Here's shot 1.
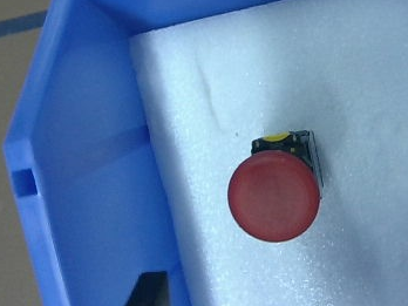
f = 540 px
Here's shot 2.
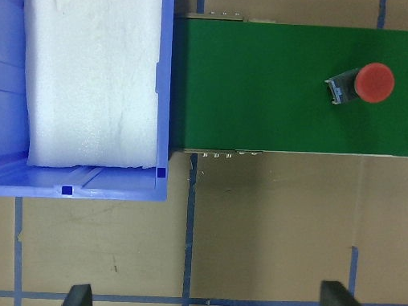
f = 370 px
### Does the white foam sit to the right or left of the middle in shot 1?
right

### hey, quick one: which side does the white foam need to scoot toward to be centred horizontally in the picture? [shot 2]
right

